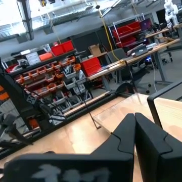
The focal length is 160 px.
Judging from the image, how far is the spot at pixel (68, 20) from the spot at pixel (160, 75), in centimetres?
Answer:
296.5
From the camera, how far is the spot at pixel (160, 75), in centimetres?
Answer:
364.1
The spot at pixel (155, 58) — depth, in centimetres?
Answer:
321.1
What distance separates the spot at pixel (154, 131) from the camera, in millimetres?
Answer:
72
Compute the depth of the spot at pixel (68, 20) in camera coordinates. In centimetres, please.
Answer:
475.0
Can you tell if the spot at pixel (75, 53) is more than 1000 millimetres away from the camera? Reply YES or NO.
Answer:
YES
